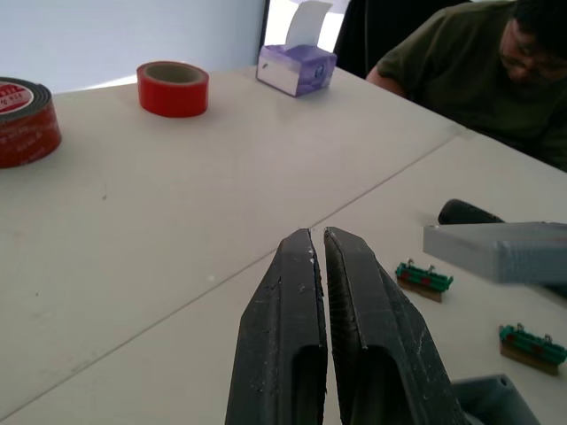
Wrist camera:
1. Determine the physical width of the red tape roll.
Around 3.7 inches, I'd say.
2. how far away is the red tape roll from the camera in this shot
Somewhere near 17.6 inches.
